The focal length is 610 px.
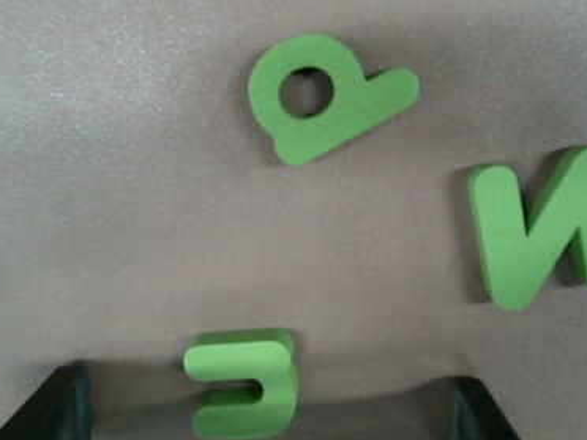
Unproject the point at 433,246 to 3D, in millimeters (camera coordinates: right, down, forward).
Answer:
(31, 6, 137)

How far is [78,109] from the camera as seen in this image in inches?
5.30

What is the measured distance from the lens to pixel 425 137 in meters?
0.132

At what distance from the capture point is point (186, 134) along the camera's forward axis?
0.135 m

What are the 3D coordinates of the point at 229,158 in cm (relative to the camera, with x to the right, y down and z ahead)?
(-1.4, -1.4, 13.5)

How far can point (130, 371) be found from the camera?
0.148 meters

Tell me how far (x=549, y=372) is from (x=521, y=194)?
0.043m

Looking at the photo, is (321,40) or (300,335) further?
(300,335)

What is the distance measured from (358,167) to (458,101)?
26mm

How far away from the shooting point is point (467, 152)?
132 mm

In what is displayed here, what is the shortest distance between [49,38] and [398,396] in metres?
0.113

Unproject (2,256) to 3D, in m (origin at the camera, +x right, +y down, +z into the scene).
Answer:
(-0.067, 0.008, 0.143)

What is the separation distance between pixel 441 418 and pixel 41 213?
10.4cm

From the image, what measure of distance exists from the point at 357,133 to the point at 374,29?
2.3 centimetres

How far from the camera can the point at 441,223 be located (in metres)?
0.136

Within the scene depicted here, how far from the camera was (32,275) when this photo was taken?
0.144 metres

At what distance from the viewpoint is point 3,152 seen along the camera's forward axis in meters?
0.138

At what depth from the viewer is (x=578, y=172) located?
4.90 inches

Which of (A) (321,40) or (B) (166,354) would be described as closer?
(A) (321,40)

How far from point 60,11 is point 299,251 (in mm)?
74
